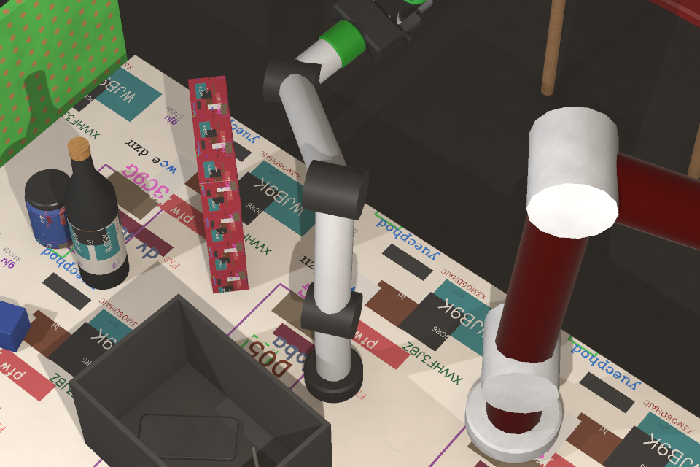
Question: does the camera sit more than 4.6 ft from the point at (246, 206)
Answer: Yes.

Question: depth of the box at (219, 183)
Reply in plain English.
Answer: Roughly 7.8 ft from the viewpoint.

Question: Give me the depth of the point at (100, 393). Reply in plain English.
Answer: It's roughly 7.8 ft from the lens.

Question: In terms of depth, which comes first from the camera: the point at (147, 71) or the bottle at (94, 221)? Reply in plain English.
Answer: The bottle at (94, 221) is closer to the camera.

